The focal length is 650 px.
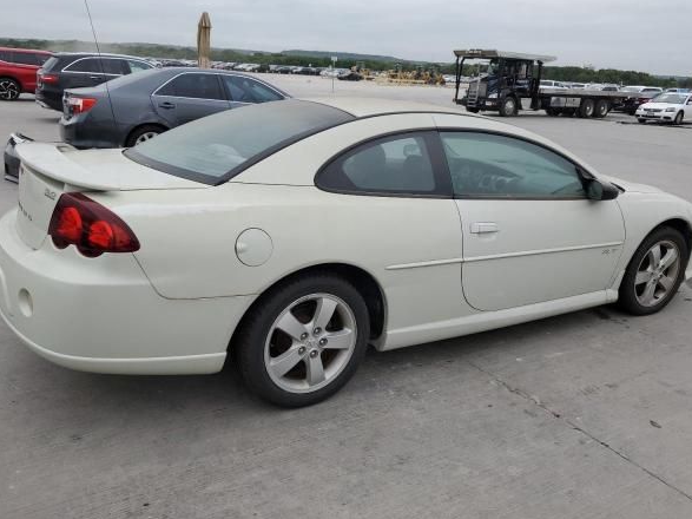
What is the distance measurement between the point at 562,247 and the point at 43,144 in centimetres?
296

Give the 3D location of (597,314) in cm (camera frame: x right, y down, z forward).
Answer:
(179, 39, 457)

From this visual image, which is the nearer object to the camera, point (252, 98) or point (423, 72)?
point (252, 98)

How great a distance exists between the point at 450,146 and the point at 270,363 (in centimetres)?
154

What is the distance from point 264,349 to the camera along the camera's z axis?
2893mm

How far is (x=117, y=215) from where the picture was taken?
8.36 ft

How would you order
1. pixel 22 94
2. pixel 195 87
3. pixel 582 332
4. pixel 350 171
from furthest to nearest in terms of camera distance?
pixel 22 94 → pixel 195 87 → pixel 582 332 → pixel 350 171

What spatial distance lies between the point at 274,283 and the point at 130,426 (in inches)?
35.7

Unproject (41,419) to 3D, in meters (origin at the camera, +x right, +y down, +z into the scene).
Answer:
(-1.35, 0.71, 2.88)

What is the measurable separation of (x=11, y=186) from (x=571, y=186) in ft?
20.4

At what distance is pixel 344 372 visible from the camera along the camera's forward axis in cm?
317

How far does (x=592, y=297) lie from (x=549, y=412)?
1218mm

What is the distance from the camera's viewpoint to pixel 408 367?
3607 millimetres

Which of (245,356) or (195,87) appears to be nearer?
(245,356)

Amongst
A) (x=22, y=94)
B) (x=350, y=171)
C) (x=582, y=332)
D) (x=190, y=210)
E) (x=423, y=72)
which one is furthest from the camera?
(x=423, y=72)

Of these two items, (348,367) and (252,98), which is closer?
(348,367)

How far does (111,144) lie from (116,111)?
43cm

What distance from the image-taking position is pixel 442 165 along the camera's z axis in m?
3.43

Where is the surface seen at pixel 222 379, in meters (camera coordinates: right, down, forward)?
(-0.64, 0.62, 3.35)

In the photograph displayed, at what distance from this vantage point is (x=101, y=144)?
329 inches

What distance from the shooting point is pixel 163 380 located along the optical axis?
3.30 metres

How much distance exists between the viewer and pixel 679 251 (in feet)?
15.1

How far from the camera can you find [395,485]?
2.58 m
